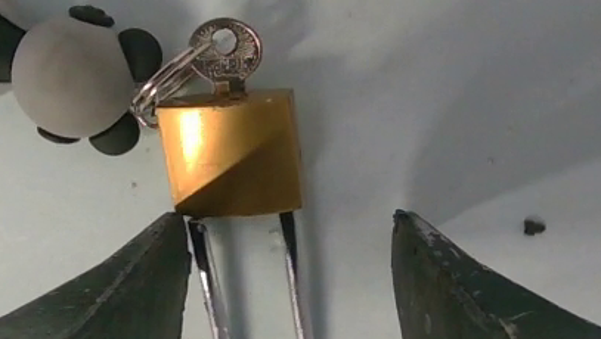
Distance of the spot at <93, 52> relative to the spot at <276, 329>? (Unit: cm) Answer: The distance is about 8.0 centimetres.
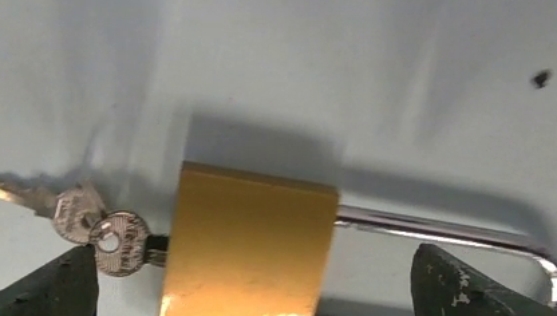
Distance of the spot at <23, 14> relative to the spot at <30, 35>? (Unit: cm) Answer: The distance is about 0.6 centimetres.
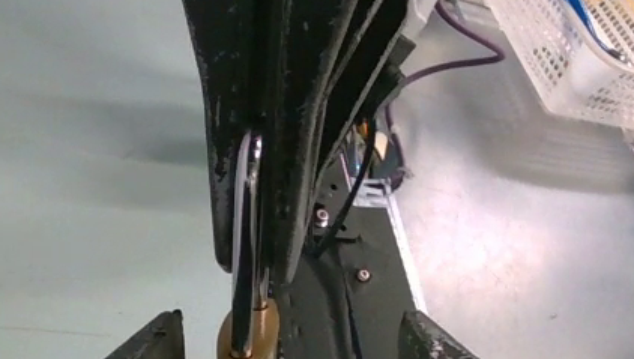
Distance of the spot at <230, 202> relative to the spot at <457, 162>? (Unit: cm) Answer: The distance is about 53.2 centimetres.
